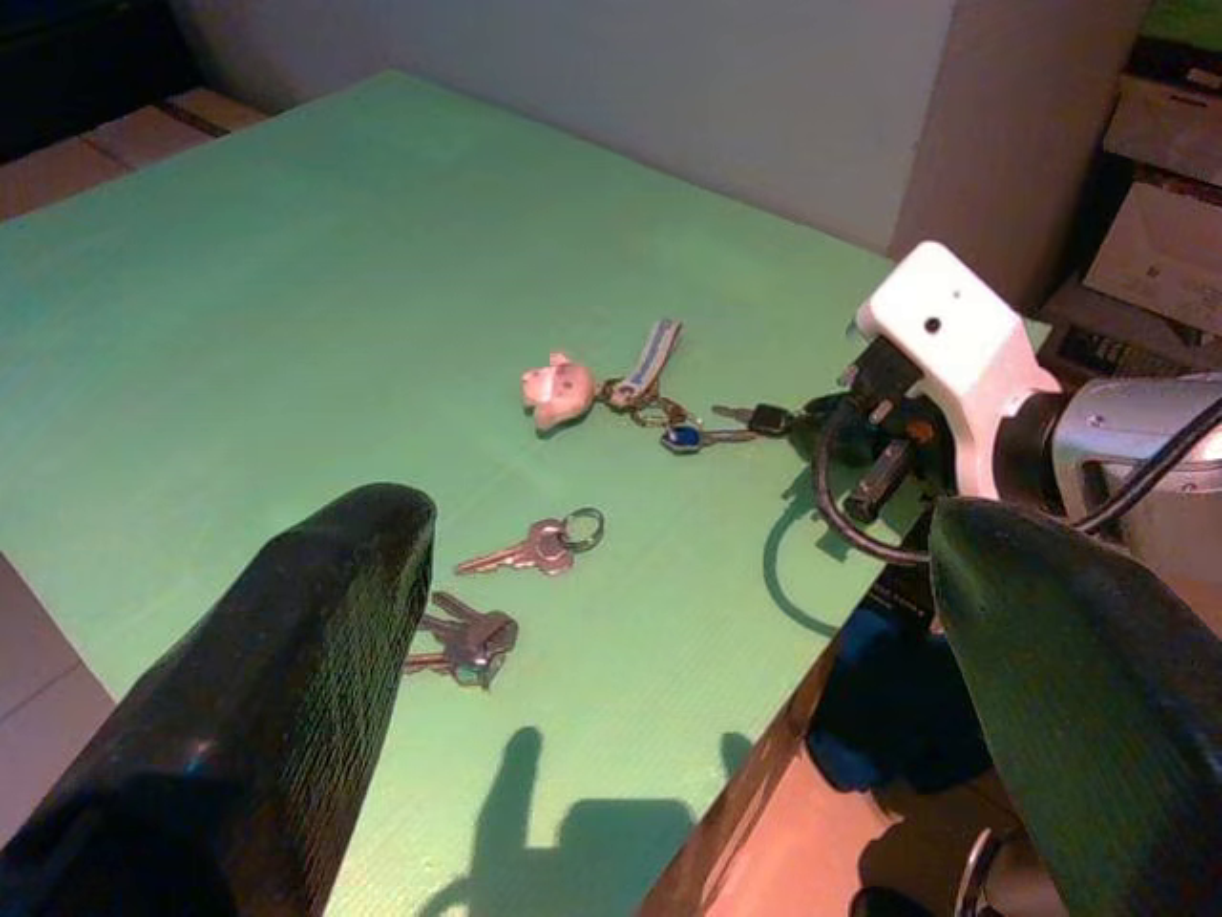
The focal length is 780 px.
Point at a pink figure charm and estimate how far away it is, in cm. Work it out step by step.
Pixel: (562, 390)
Edge pixels: (525, 403), (591, 373)
Size in the image = sqrt((591 - 525)**2 + (403 - 373)**2) = 72 px
Physical size ~ 3.7 cm
Depth = focal length * physical size / size in the image = 780 * 3.7 / 72 = 40.1 cm
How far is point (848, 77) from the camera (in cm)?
44.3
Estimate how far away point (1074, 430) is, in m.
0.266
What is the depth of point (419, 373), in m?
0.428
